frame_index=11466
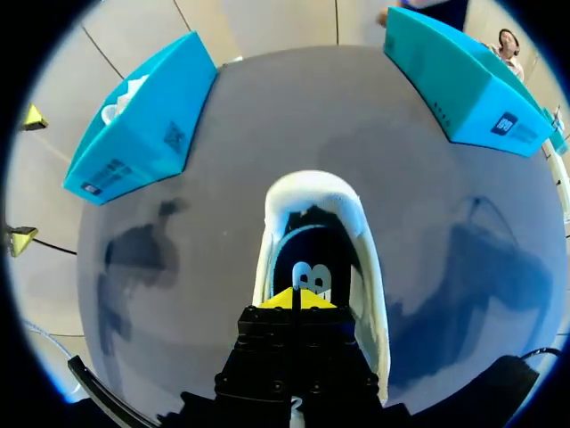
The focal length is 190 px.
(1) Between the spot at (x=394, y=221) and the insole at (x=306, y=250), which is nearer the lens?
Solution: The insole at (x=306, y=250), I think.
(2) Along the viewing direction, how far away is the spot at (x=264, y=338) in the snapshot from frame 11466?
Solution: 2.6 inches.
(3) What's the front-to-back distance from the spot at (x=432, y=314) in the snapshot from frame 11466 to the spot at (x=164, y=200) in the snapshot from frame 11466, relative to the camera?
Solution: 3.4 inches farther.
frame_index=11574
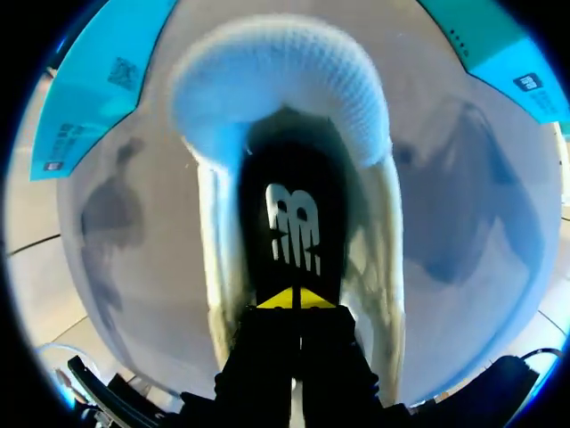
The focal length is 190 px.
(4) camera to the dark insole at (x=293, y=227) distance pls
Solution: I'd estimate 4.1 inches.
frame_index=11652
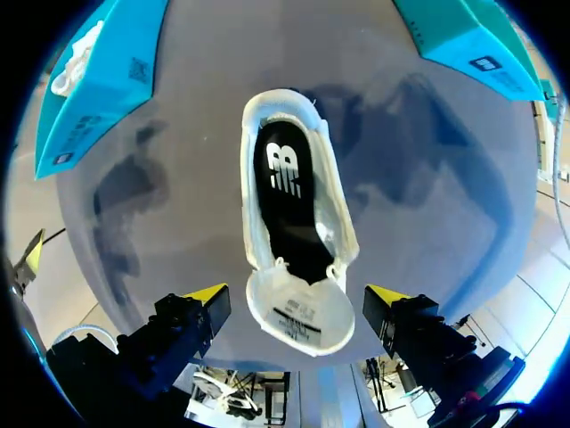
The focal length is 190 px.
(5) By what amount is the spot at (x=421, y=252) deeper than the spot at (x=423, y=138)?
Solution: That's about 2.4 inches.
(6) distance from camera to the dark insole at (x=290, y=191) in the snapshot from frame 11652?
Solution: The depth is 7.5 inches.
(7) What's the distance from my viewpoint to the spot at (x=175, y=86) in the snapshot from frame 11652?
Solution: 6.7 inches from the camera.
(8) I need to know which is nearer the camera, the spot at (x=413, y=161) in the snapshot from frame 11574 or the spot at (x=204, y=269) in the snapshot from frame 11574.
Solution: The spot at (x=413, y=161) in the snapshot from frame 11574 is in front.
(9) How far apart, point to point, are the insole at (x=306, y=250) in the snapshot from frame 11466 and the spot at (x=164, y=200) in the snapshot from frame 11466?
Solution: Approximately 9.8 inches.
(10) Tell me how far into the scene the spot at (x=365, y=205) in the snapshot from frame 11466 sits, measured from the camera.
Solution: 7.5 inches, roughly.
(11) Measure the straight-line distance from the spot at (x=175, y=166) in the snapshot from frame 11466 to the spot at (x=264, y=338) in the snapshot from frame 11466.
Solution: I get 10.4 inches.
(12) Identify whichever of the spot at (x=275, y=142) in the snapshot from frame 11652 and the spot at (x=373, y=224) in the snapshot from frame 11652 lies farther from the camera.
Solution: The spot at (x=373, y=224) in the snapshot from frame 11652, by depth.
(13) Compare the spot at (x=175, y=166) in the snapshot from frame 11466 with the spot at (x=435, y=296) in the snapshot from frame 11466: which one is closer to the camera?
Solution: Going with the spot at (x=435, y=296) in the snapshot from frame 11466.
